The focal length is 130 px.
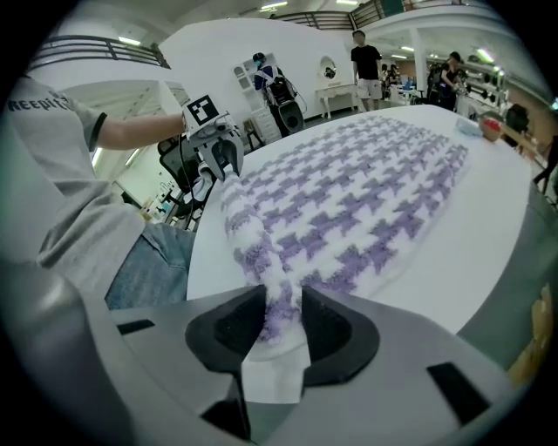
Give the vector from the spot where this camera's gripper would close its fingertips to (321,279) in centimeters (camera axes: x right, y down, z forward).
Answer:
(5.0, 1.0, 2.5)

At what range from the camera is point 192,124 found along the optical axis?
0.210 metres

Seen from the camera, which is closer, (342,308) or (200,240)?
(342,308)

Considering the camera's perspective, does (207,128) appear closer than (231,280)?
No

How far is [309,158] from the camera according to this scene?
0.886 ft

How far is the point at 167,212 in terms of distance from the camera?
1336mm

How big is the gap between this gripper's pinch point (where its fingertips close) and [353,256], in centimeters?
8.4

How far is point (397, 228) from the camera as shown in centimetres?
11.9

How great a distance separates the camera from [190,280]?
19.2 cm

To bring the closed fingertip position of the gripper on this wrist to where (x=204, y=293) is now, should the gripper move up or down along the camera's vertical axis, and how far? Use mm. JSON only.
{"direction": "down", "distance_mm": 57}

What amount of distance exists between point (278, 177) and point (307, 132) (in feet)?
0.836

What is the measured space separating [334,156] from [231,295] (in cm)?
28.3

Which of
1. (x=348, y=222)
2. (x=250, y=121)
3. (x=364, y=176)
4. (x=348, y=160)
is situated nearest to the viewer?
(x=348, y=222)

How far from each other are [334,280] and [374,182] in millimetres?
150

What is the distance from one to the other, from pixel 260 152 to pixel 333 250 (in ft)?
1.350

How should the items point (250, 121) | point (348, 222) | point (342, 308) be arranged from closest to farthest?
point (342, 308) < point (348, 222) < point (250, 121)

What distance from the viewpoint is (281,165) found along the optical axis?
0.295 meters

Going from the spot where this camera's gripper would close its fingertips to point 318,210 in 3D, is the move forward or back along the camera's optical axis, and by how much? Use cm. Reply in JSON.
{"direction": "forward", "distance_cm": 6.9}

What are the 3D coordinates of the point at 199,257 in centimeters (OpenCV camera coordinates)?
(-15.3, 6.8, 21.8)

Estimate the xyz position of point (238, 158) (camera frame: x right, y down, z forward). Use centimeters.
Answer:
(-10.7, -15.7, 30.1)

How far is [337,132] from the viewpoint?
31.0cm

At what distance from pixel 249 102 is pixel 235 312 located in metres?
3.644

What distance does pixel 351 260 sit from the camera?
0.122m

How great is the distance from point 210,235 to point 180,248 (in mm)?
127

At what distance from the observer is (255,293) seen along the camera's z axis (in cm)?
9.5

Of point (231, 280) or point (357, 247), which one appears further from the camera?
point (231, 280)

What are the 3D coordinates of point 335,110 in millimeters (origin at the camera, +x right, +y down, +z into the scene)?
(1432, -2959, 2736)
